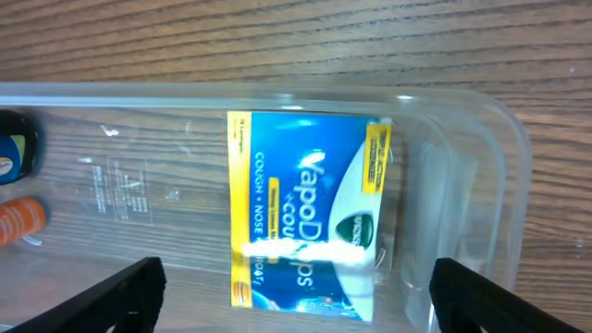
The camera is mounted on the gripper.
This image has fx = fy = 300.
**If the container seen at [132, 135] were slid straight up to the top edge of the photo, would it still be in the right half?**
no

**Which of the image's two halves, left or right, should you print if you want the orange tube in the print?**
left

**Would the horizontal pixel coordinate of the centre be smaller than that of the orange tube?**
no

